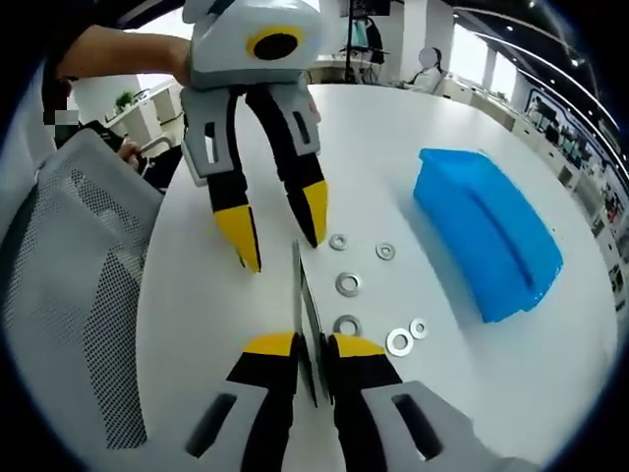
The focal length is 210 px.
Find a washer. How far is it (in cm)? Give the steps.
Pixel: (349, 283)
Opposite edges: (337, 280), (360, 288)
Size in pixels = √((360 − 337)² + (288 − 280)²) = 24 px
True size ≈ 1.8 cm
Distance from the camera = focal length × true size ÷ size in pixels = 210 × 1.8 ÷ 24 = 15.8 cm
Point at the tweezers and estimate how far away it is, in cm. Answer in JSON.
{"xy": [303, 296], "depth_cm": 14.0}
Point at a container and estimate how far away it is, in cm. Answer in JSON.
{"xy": [491, 256], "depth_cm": 11.2}
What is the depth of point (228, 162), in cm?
10.9
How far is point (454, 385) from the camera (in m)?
0.094
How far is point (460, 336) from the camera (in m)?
0.116
